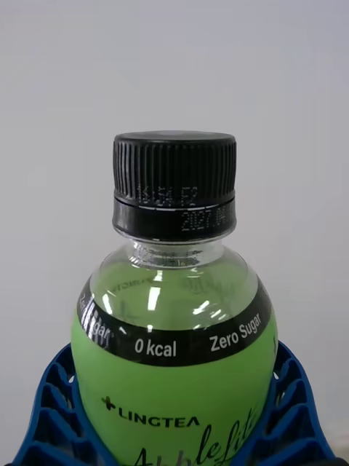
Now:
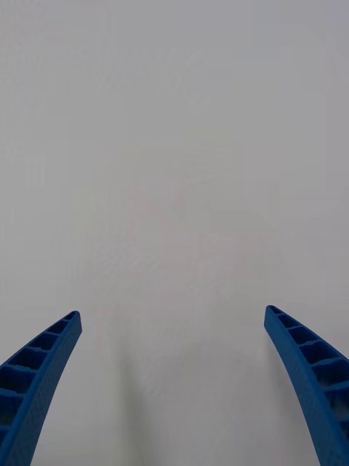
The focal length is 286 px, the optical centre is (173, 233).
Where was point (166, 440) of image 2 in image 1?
[328, 403]
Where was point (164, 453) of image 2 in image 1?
[328, 414]
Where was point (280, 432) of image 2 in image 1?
out of view
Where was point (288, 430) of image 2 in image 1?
out of view
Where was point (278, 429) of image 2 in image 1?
out of view
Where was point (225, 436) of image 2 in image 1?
out of view
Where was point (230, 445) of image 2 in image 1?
out of view
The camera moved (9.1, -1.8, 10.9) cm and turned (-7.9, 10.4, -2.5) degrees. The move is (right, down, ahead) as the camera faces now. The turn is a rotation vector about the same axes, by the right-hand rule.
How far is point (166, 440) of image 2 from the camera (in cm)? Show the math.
In image 1: (328, 403)
Lens distortion: small
Without the rotation = (328, 403) rotated by (7.9, -10.4, 2.5) degrees = (253, 348)
Disparity in y = 348 - 440 = -92 px
Pixels from centre = 348 - 233 = 115 px
Depth = (focal length * move down - pixels from centre * move ahead) / disparity = (286 * (-1.8) - 115 * 10.9) / (-92) = (-514.8 - 1253.5) / (-92) = -1768.3 / (-92) = 19.2 cm
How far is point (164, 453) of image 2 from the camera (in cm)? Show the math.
In image 1: (328, 414)
Lens distortion: small
Without the rotation = (328, 414) rotated by (7.9, -10.4, 2.5) degrees = (252, 357)
Disparity in y = 357 - 453 = -96 px
Pixels from centre = 357 - 233 = 124 px
Depth = (focal length * move down - pixels from centre * move ahead) / disparity = (286 * (-1.8) - 124 * 10.9) / (-96) = (-514.8 - 1351.6) / (-96) = -1866.4 / (-96) = 19.4 cm
